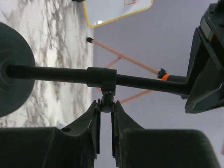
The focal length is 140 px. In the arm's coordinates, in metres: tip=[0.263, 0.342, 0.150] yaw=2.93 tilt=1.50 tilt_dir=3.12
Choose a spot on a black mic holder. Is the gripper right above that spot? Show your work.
Black mic holder: at (63, 74)
Spot straight below the gripper: (9, 98)
Gap right in the picture ≈ 0.009 m
Gap up in the picture ≈ 0.030 m
Picture right, in the arm's axes = (cos(yaw), sin(yaw)) = (cos(2.93), sin(2.93)) = (-0.978, 0.210)
Picture up, in the arm's axes = (-sin(yaw), cos(yaw)) = (-0.210, -0.978)
Move = gap right × picture right + gap up × picture up = 0.009 × (-0.978, 0.210) + 0.030 × (-0.210, -0.978) = (-0.015, -0.027) m
New position = tip + move = (0.263, 0.342) + (-0.015, -0.027) = (0.248, 0.315) m
Length of the move = √((-0.015)² + (-0.027)²) = 0.031 m
Lined up (within 0.02 m)? 0.031 ≥ 0.02, so no
